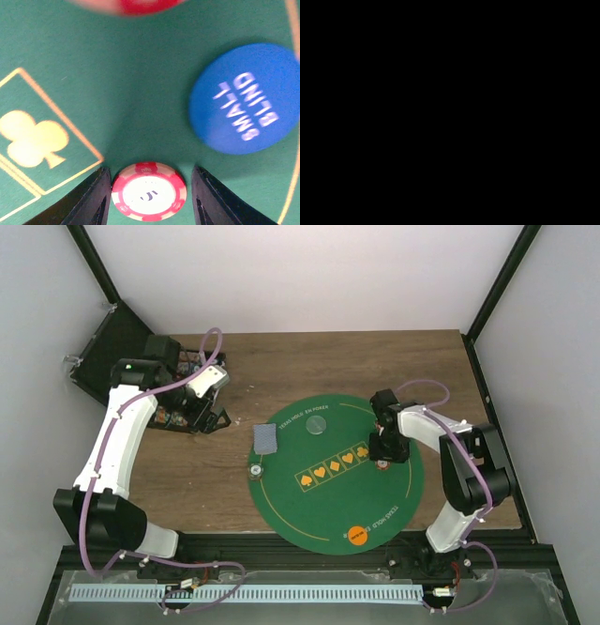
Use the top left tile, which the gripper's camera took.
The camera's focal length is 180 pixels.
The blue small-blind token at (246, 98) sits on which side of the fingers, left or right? right
